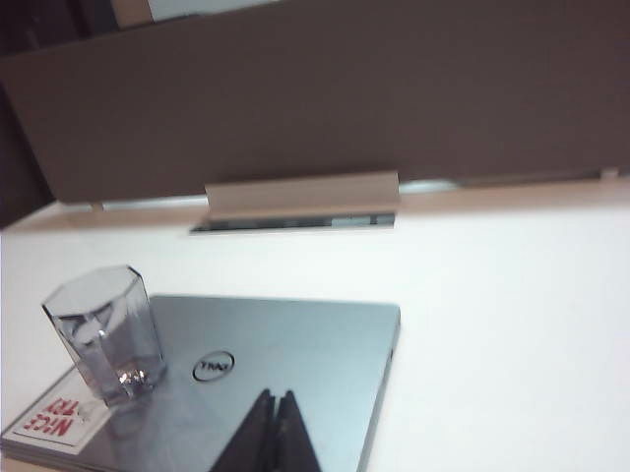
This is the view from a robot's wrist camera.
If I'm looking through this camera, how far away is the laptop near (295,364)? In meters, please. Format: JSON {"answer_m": 0.41}
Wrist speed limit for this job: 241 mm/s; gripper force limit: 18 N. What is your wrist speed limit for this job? 241 mm/s
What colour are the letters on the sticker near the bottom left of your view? The letters on the sticker are red.
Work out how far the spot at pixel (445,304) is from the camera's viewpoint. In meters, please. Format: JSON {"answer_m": 0.49}
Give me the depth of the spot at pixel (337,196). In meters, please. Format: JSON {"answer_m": 0.79}
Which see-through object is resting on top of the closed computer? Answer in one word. Glass
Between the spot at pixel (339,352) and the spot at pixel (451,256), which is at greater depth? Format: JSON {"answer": "spot at pixel (451,256)"}
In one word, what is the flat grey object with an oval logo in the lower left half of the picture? Laptop
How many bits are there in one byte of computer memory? Eight bits
